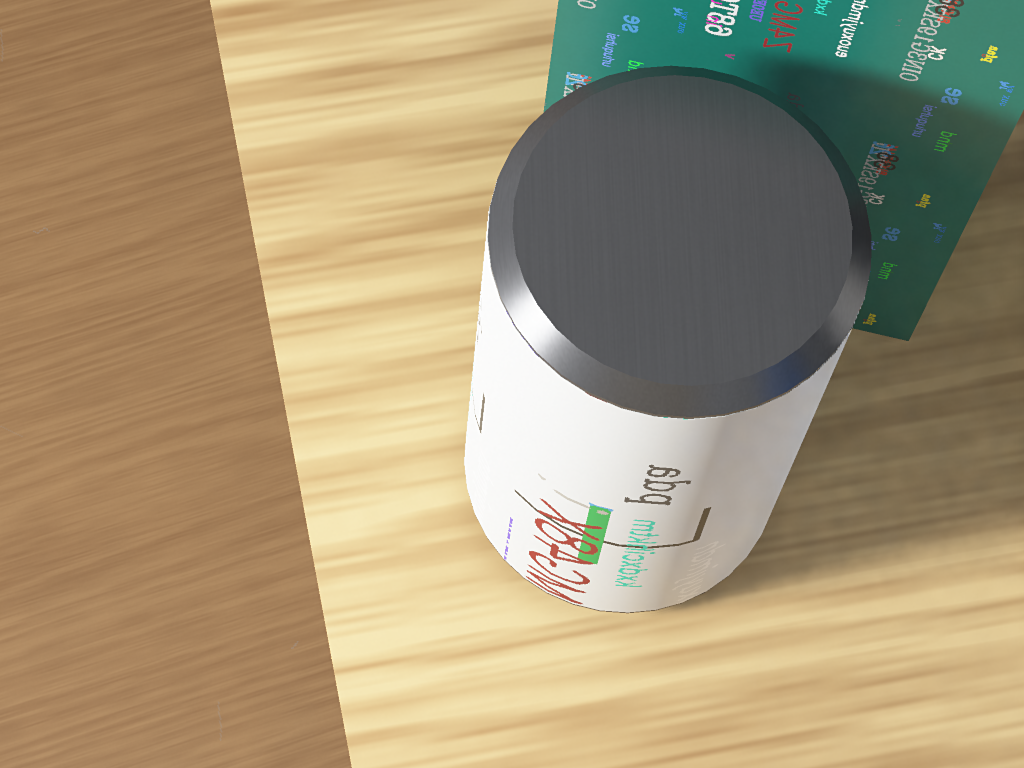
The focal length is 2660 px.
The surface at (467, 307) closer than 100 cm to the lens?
yes

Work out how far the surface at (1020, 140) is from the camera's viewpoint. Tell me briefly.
59.8 cm or so.

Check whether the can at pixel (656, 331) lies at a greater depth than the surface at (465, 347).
no

